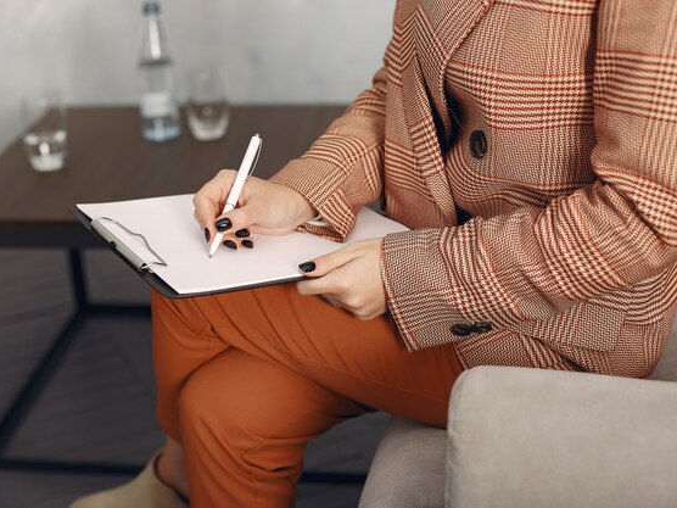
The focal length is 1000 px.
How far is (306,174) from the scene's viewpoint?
1326 mm

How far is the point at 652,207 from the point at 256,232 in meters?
0.49

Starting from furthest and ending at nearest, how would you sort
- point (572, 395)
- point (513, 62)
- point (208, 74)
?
1. point (208, 74)
2. point (513, 62)
3. point (572, 395)

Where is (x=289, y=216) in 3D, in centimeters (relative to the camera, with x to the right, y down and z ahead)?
(-6, -5, 128)

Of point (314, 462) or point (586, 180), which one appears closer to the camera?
point (586, 180)

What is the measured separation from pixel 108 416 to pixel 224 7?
3.64ft

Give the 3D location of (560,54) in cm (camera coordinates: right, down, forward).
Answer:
(24, -22, 108)

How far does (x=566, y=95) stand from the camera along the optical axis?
1093 millimetres

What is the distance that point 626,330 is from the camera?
116 cm

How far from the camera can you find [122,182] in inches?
72.7

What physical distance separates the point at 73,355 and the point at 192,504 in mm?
1046

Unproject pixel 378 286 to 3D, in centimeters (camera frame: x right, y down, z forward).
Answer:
(5, 4, 115)

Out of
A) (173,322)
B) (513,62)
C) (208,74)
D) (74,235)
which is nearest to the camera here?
(513,62)

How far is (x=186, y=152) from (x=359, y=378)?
89 cm

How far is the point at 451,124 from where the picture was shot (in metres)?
1.23

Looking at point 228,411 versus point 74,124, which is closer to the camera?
point 228,411

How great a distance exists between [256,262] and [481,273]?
0.26 metres

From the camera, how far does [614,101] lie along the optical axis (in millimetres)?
1011

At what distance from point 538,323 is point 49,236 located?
2.96 feet

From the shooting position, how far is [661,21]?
0.95 m

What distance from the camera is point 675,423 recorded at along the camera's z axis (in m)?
0.86

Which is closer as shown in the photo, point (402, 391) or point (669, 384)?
point (669, 384)

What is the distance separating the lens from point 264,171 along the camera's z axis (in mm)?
1840
